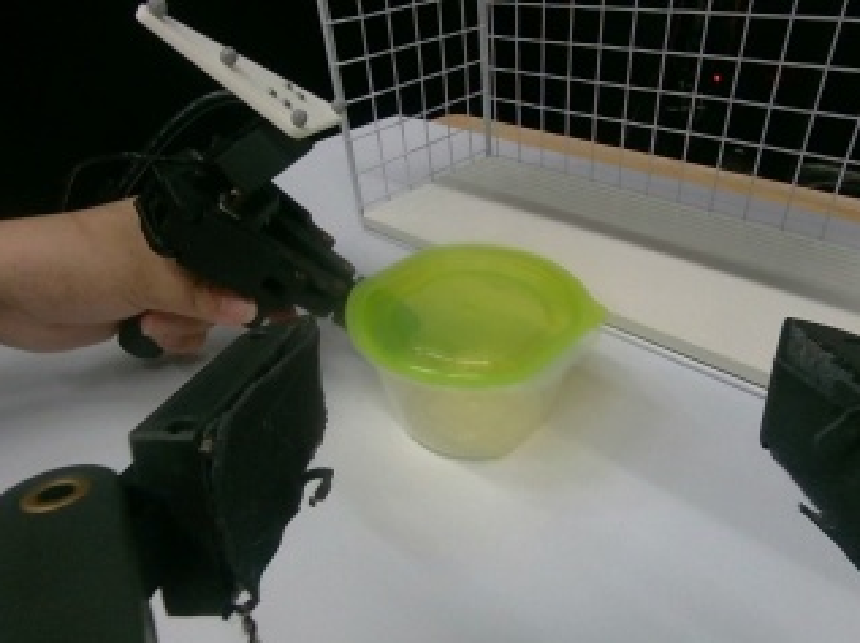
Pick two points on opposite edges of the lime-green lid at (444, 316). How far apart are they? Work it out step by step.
Actual span ≈ 11.2 cm
Endpoints: (345, 316), (603, 316)
Span in pixels = 603 - 345 = 258 px
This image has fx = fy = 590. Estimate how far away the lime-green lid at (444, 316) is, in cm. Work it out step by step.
Depth = focal length * actual span / span in pixels = 590 * 11.2 / 258 = 25.6 cm
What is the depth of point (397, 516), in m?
0.248
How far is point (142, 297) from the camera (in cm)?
27.0
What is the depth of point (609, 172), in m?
0.526
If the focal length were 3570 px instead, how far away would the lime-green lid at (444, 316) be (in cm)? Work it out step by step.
Depth = focal length * actual span / span in pixels = 3570 * 11.2 / 258 = 155.0 cm
